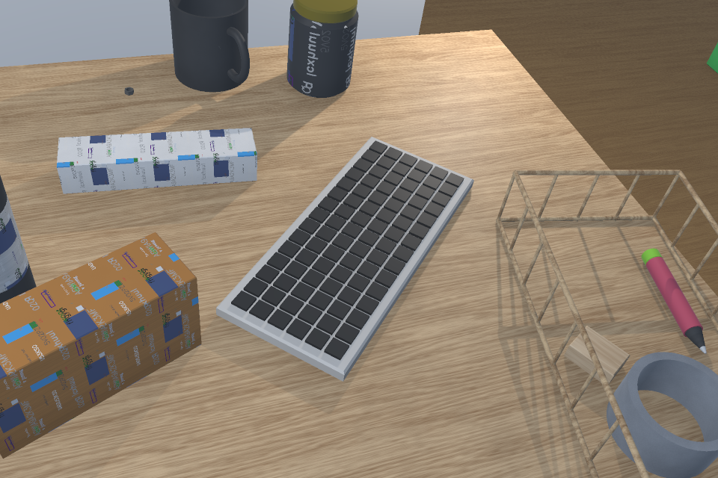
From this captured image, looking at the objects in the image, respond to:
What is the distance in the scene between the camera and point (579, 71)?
246.4 centimetres

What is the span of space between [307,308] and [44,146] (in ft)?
1.178

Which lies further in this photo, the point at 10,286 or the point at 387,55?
the point at 387,55

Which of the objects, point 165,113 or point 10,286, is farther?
point 165,113

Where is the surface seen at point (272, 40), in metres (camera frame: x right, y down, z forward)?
(-0.150, -0.345, 1.234)

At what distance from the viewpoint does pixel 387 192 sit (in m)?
0.753

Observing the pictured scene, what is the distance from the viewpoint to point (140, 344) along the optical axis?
0.553m

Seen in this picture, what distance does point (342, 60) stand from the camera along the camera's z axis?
2.797ft

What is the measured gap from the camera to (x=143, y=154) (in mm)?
718

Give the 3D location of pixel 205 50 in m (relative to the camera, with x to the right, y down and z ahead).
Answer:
(-0.179, -0.219, 0.826)

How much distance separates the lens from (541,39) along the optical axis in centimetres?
258.6

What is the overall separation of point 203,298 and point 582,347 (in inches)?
13.59

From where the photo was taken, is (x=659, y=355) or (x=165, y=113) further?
(x=165, y=113)

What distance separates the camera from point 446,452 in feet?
1.869

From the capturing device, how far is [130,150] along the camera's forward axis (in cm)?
72.0

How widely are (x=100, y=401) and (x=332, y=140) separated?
0.402 m

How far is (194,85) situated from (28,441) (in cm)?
47.7
